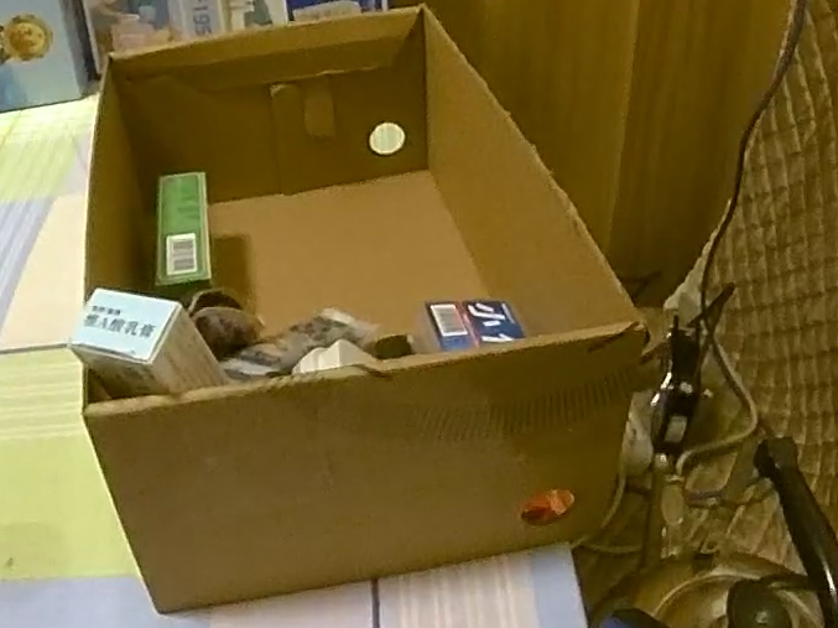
If the image's left-right axis were reversed, which side of the kettle would the blue pack at <475, 318> be on: right or left?
[1] right
[2] left

1

Say the green pack at <178, 226> is blown rightward. Does it drift toward the edge or the middle of the image?
[1] the middle
[2] the edge

1

If the arm must stay on the far side of the kettle from the green pack at <178, 226>, which side of the kettle should it be on, left or right?
[1] right
[2] left

1

If you swept your gaze across the photo from one side edge to the other, which edge, right or left, should you start from to reach the white carton at <130, 328> as early as possible?
[1] left
[2] right

1

From the camera's own point of view, is the white carton at <130, 328> toward its left or right?
[1] left
[2] right

1

